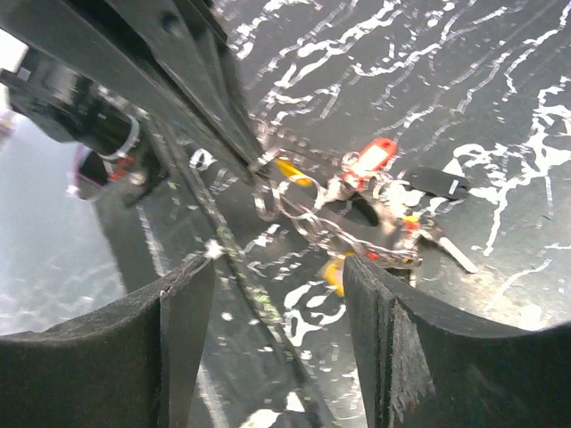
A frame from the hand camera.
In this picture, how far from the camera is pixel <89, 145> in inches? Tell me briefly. Looks like 16.4 inches.
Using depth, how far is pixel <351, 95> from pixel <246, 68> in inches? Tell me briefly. My estimate is 5.9 inches.
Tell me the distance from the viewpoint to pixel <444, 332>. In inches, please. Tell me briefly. Estimated at 2.7 inches.
